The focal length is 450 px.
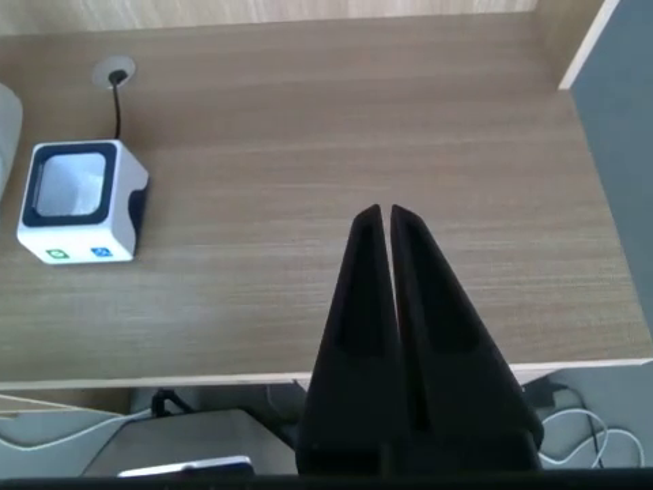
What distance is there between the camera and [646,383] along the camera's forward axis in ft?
3.368

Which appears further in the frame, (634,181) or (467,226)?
(634,181)

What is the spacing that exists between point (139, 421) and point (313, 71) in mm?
852

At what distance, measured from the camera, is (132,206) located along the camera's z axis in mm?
468

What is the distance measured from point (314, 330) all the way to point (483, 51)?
41.7 centimetres

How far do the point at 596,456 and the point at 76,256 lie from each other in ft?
3.680

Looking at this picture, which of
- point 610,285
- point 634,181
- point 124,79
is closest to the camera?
point 610,285

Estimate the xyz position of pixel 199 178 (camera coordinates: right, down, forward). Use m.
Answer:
(-0.140, -0.073, 0.498)

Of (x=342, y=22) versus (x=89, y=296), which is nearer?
(x=89, y=296)

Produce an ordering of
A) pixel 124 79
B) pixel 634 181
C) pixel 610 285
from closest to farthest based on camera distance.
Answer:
pixel 610 285
pixel 124 79
pixel 634 181

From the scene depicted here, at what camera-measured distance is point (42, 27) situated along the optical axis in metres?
0.595

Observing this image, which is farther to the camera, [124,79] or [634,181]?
[634,181]

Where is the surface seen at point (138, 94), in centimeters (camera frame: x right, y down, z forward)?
(-23.3, -18.8, 56.1)

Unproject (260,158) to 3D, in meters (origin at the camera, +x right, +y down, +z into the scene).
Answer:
(-0.074, -0.098, 0.507)

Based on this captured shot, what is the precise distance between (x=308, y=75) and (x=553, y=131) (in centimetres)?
30.3

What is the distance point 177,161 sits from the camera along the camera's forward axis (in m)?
0.511

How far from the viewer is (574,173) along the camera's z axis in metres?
0.473

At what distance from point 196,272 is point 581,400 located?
992mm

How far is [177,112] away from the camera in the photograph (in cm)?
54.4

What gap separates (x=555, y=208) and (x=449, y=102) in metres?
0.177

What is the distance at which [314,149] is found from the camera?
50.9 centimetres

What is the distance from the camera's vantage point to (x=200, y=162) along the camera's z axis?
50.8 cm

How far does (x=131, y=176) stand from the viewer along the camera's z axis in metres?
0.470
